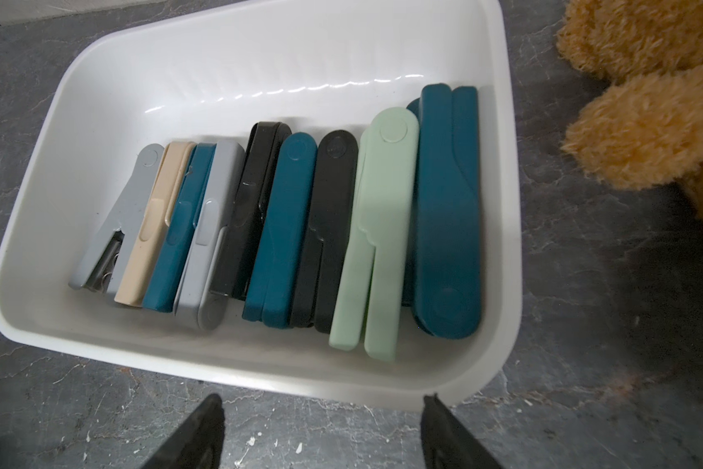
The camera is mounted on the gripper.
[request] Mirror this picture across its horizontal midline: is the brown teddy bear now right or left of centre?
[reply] right
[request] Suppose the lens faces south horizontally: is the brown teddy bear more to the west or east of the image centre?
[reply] west
